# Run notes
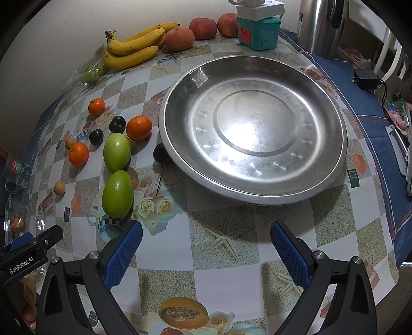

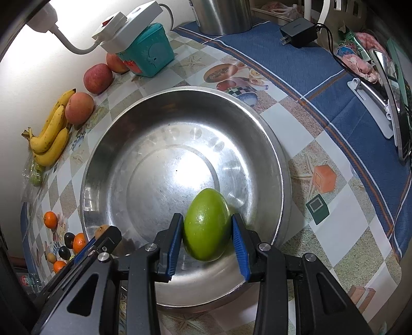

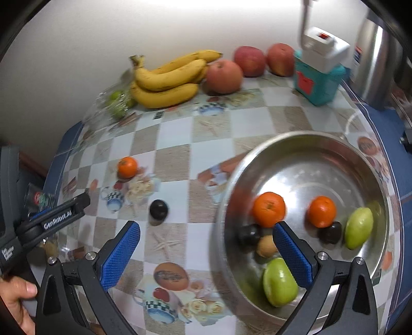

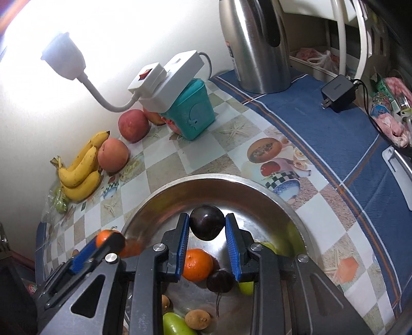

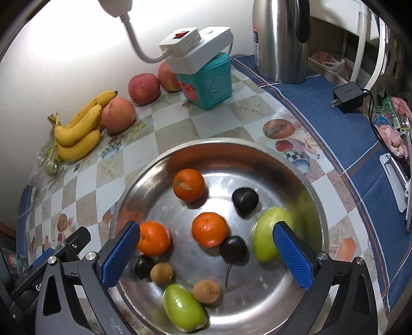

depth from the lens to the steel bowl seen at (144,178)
18cm.
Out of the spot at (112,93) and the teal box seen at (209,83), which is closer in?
The teal box seen at (209,83).
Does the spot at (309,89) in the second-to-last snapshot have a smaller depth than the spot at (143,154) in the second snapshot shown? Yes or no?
No.
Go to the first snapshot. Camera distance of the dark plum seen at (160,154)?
17cm.
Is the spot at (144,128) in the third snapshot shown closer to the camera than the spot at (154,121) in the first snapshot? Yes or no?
No.
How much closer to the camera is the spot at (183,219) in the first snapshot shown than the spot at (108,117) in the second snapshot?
7cm.
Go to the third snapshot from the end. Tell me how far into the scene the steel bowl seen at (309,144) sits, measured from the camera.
17cm.
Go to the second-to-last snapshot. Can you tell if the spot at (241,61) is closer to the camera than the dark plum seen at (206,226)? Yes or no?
No.
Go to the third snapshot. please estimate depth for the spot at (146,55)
31cm.
